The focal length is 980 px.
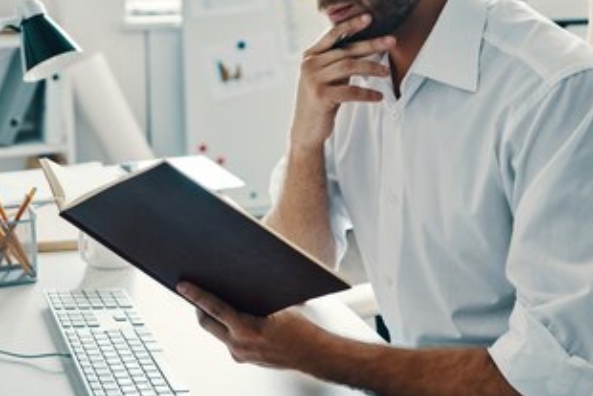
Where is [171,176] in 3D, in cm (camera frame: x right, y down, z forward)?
(-12, -2, 92)

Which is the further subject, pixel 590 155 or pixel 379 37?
pixel 379 37

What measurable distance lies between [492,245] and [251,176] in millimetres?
2510

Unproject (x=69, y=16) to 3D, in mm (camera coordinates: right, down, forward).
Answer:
(-837, -671, 3532)

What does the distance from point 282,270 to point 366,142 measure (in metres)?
0.50

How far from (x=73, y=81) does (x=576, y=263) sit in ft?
8.50

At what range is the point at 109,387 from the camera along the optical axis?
109cm

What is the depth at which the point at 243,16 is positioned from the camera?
3.62 m

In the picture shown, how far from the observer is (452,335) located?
1.35 meters

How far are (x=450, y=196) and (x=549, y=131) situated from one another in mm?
175

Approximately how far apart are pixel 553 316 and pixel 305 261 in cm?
31

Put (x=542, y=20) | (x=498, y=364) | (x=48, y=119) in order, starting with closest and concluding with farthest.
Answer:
(x=498, y=364)
(x=542, y=20)
(x=48, y=119)

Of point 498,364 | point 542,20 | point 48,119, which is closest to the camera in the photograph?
point 498,364

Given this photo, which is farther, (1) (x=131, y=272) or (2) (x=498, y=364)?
(1) (x=131, y=272)

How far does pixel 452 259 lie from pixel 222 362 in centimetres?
34

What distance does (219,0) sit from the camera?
358cm

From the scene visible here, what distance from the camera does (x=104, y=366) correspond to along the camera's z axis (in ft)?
3.74

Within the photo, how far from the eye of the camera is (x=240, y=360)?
115 centimetres

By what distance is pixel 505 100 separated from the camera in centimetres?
125

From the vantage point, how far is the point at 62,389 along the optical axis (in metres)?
1.11

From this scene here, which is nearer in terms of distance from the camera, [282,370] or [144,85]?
[282,370]

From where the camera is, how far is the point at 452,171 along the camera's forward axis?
131 centimetres

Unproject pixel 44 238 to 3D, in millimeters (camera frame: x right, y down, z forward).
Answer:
(-416, 67, 1598)
